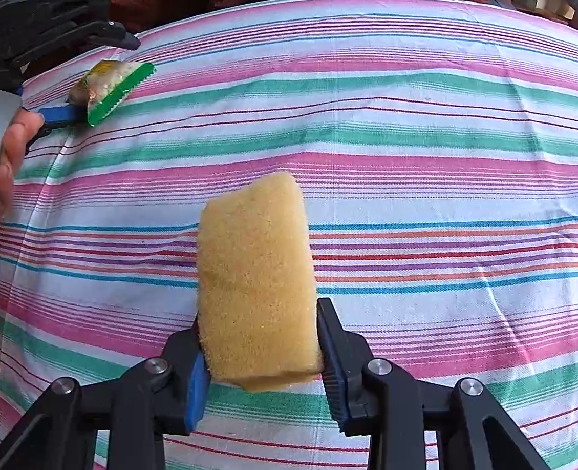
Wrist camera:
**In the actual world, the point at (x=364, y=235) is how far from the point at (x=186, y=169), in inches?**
4.2 inches

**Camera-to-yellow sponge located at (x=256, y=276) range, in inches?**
3.3 inches

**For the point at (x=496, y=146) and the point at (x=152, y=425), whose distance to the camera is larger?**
the point at (x=496, y=146)

